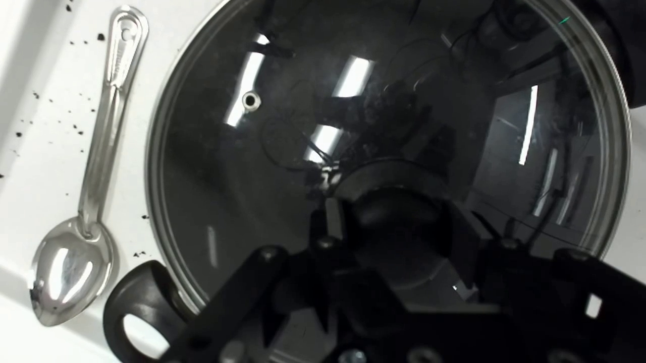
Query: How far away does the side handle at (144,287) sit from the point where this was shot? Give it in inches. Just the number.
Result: 9.4
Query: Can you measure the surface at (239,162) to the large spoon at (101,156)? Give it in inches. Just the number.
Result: 7.2
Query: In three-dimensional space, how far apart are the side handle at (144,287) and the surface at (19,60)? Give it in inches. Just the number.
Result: 8.6
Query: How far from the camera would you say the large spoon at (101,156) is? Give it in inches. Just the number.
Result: 12.8
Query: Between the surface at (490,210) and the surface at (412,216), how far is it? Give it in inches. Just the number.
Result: 3.3
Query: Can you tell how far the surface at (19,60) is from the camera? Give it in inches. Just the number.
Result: 11.7
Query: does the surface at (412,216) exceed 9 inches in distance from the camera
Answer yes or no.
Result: no
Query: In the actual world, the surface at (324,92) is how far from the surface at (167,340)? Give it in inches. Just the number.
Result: 7.3
